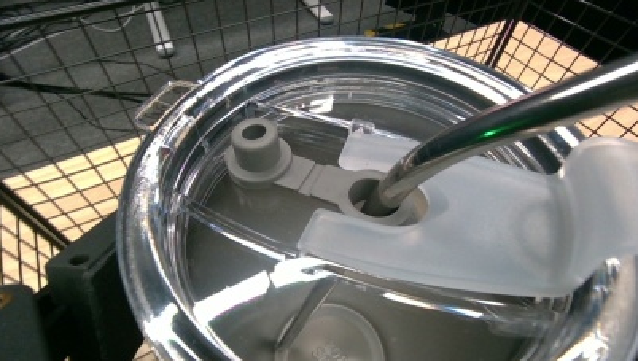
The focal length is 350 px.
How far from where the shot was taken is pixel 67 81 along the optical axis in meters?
1.369

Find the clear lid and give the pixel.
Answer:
(220, 112)

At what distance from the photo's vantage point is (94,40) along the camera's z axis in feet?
5.067

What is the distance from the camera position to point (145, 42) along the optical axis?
153.6 centimetres

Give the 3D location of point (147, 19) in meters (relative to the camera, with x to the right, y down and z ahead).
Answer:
(-0.827, -0.773, 1.653)

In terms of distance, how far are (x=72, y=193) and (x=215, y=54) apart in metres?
1.393

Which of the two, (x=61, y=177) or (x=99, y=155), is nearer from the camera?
(x=61, y=177)

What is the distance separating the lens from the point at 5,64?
1.414m

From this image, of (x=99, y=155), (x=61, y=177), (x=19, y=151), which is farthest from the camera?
(x=19, y=151)

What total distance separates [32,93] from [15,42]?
40.6 cm

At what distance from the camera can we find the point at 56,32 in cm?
156.7

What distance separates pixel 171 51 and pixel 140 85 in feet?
0.694

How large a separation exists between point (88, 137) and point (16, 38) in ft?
2.620

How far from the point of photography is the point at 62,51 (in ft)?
4.889

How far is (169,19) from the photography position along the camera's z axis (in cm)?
167.1

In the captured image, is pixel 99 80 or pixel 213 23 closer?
pixel 99 80

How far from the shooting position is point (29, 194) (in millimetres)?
266

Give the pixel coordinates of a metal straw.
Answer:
(530, 112)

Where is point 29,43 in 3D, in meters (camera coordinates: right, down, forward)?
(-1.276, -0.603, 1.513)
